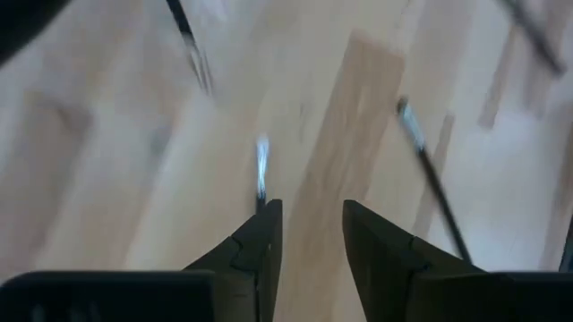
In three-dimensional space, how far apart are the surface at 492,245 and the surface at 98,228?
=> 28.2 centimetres
What depth would a depth sensor at the camera report for the surface at 104,48?
=> 17.2 centimetres
From this vantage point, how far off is the surface at 98,228?
=> 17.2 centimetres
Camera-to-surface at 370,117 range?
=> 20.7 centimetres
For this image, determine the depth of the surface at 492,245.
=> 22.8 centimetres
